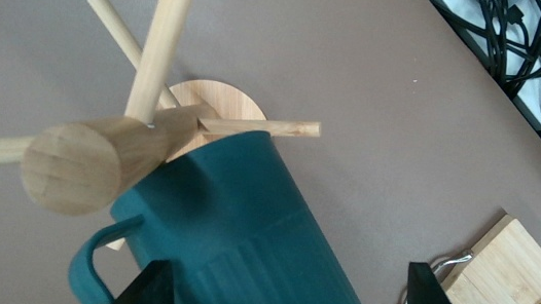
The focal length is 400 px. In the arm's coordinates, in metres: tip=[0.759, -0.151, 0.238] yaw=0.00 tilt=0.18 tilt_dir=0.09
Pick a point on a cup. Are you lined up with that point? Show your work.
Cup: at (239, 233)
Spot straight below the gripper: (289, 285)
Gap right in the picture ≈ -0.020 m
Gap up in the picture ≈ 0.026 m
Picture right, in the arm's axes = (cos(yaw), sin(yaw)) = (cos(0.00), sin(0.00)) = (1.000, 0.000)
Picture up, in the arm's axes = (-sin(yaw), cos(yaw)) = (0.000, 1.000)
Move = gap right * picture right + gap up * picture up = -0.020 * (1.000, 0.000) + 0.026 * (0.000, 1.000) = (-0.020, 0.026) m
Target = tip + move = (0.759, -0.151) + (-0.020, 0.026) = (0.739, -0.125) m
Length of the move = sqrt((-0.020)^2 + 0.026^2) = 0.033 m
Lined up (within 0.02 m)? 0.033 >= 0.02, so no
